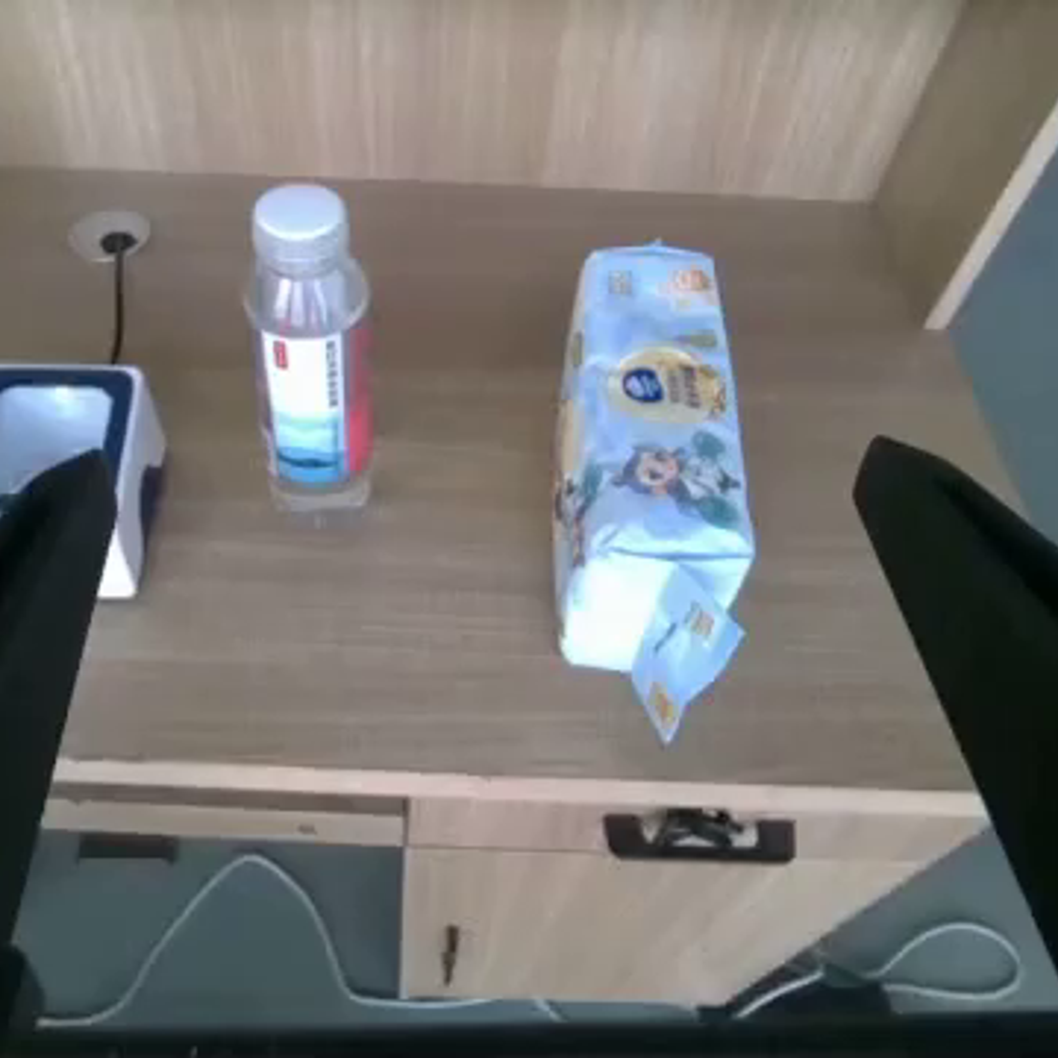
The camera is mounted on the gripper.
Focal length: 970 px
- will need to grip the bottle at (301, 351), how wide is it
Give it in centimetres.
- About 5.2 centimetres.
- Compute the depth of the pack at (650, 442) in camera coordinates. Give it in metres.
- About 0.483 metres.
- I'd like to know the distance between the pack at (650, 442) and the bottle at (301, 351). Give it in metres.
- About 0.181 metres.
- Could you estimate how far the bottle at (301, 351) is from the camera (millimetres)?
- About 429 millimetres.
